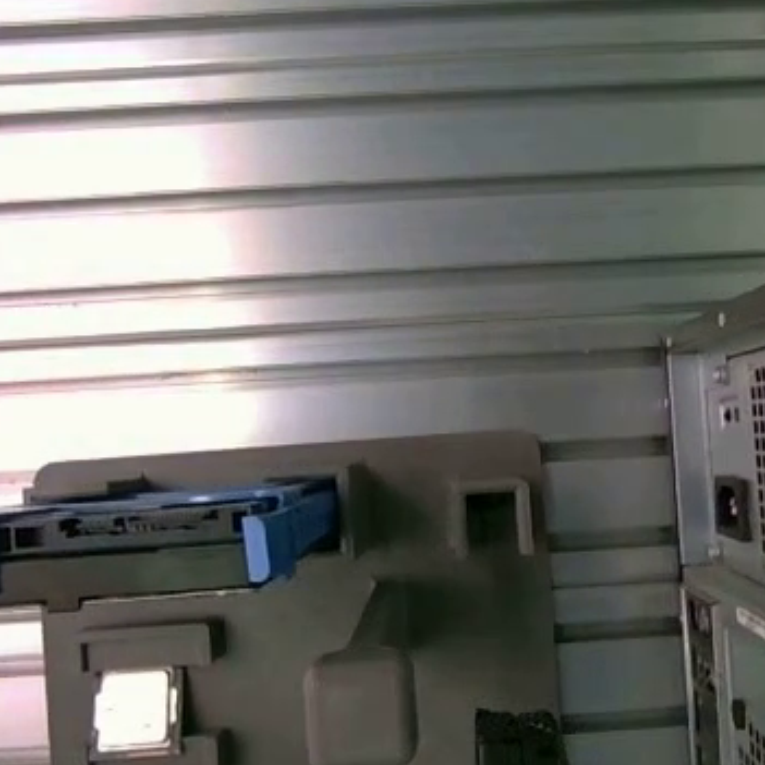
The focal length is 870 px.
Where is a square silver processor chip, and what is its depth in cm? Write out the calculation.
Pixel: (134, 702)
Endpoints: (94, 712), (179, 712)
Size in the image = 179 - 94 = 85 px
Actual size ≈ 3.5 cm
Distance from the camera = focal length * actual size / size in the image = 870 * 3.5 / 85 = 35.8 cm
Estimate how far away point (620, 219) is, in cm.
38.3
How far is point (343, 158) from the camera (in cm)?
38.0
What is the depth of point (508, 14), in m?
0.38
